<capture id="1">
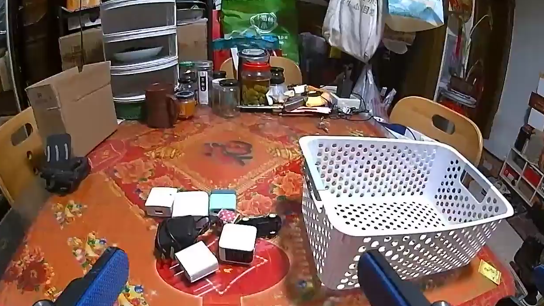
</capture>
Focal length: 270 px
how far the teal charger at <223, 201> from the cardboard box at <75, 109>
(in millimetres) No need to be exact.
Roughly 421 mm.

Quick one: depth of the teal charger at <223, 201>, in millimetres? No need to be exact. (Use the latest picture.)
Roughly 424 mm.

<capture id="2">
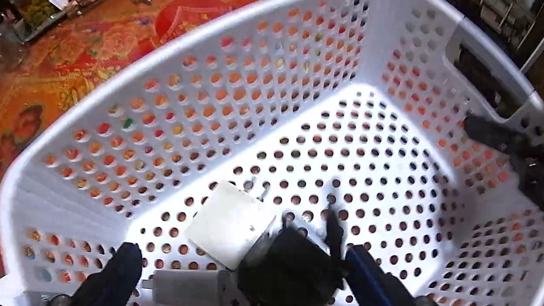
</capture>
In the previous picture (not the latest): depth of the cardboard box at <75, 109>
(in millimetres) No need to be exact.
Roughly 534 mm.

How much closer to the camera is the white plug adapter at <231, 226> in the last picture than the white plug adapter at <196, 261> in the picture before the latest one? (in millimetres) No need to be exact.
144 mm.

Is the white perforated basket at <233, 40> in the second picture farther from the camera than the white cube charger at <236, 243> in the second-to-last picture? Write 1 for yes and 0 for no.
0

